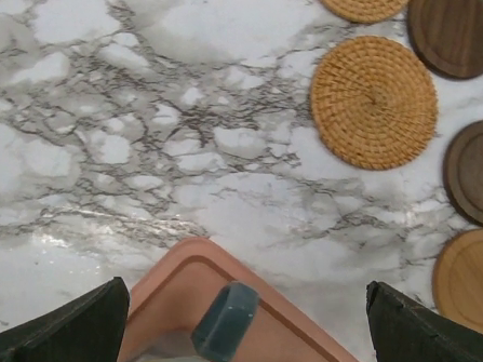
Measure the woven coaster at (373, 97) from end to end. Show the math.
Physical span ≈ 10.6 cm
Edges: (373, 37), (373, 169)
Apparent span = 169 - 37 = 132 px
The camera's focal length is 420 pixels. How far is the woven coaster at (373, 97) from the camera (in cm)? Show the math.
Depth = focal length × physical span / apparent span = 420 × 10.6 / 132 = 33.7 cm
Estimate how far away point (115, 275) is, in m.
0.299
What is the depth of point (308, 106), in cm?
32.9
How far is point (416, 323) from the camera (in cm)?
10.4
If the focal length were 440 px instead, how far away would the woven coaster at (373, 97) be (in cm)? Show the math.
Depth = focal length × physical span / apparent span = 440 × 10.6 / 132 = 35.3 cm
